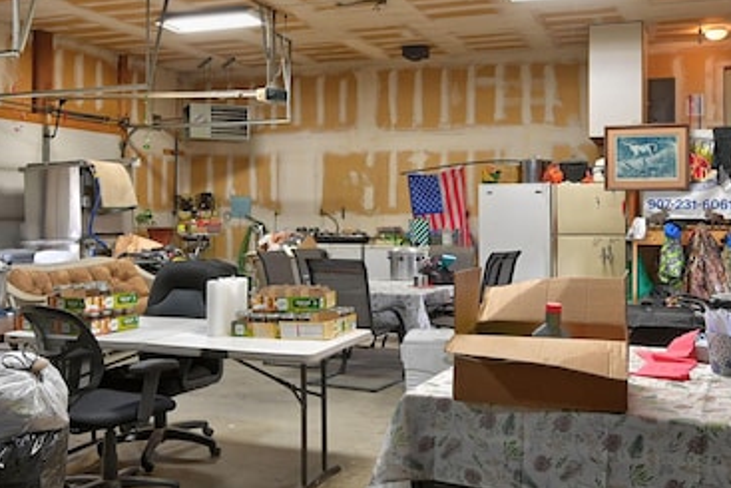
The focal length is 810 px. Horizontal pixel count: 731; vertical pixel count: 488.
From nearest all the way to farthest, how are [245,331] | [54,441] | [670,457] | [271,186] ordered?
[670,457] < [54,441] < [245,331] < [271,186]

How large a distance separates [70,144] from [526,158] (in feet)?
16.8

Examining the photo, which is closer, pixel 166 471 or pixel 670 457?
pixel 670 457

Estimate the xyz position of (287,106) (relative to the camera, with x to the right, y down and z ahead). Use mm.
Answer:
(-994, -1759, 10353)

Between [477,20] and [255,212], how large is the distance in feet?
13.8

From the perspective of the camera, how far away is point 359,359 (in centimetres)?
721

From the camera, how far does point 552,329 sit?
2.19 metres

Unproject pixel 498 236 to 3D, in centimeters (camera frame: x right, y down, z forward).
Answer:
(141, -8, 852)

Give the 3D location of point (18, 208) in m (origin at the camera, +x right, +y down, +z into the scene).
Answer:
(-3.44, -0.35, 8.03)

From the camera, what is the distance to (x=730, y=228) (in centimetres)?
726

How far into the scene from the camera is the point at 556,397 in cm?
191

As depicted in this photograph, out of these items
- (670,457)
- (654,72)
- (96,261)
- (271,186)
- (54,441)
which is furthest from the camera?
(271,186)

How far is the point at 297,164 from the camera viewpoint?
1051 centimetres

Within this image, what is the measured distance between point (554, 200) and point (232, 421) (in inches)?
182

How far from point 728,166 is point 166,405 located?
6.02 m

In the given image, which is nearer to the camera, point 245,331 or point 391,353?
point 245,331

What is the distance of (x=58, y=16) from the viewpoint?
7720 millimetres

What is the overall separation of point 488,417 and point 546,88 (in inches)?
315

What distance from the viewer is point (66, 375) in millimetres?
3532

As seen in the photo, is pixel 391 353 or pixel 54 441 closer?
pixel 54 441

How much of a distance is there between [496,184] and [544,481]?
22.7ft

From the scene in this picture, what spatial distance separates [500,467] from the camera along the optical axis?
198cm

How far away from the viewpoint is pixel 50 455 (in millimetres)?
2240
